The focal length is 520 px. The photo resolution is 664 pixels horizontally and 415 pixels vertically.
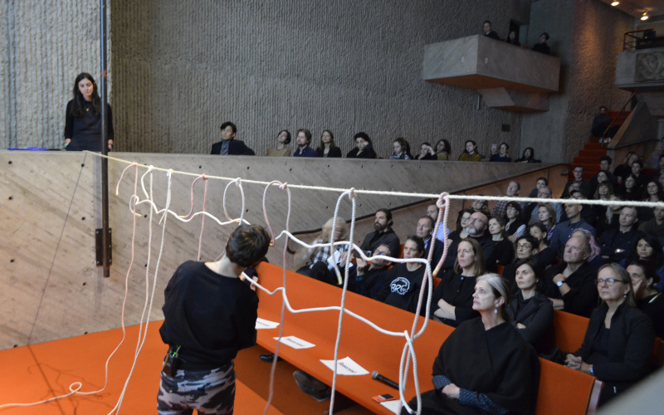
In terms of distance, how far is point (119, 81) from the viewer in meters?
6.45

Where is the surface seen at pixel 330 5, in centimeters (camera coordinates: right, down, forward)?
(-2, -330, 850)

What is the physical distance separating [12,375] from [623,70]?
11.8m

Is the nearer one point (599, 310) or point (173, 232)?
point (599, 310)

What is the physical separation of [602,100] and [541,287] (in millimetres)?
11347

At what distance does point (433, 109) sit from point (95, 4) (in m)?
6.80

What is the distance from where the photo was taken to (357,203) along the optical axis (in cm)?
673

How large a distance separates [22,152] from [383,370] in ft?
11.0

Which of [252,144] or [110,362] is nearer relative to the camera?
[110,362]

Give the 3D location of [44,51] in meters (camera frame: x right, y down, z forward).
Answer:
(-2.79, -1.52, 5.05)

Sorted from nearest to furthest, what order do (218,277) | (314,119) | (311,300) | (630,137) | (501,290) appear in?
(218,277) < (501,290) < (311,300) < (314,119) < (630,137)

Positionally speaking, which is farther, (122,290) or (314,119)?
(314,119)

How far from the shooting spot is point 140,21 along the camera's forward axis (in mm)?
6617

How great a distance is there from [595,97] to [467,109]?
12.7 feet

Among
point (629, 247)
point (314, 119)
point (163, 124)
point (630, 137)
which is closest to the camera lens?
point (629, 247)

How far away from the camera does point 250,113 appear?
25.5 ft

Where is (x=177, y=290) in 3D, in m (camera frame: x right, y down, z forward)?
(-0.64, 0.34, 2.14)

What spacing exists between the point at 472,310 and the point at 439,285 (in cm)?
43

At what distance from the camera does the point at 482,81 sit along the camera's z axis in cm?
1030

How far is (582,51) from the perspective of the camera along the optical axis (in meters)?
12.0

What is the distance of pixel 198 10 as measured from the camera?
710cm

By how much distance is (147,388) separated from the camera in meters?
3.67

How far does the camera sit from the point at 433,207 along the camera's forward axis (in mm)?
6027
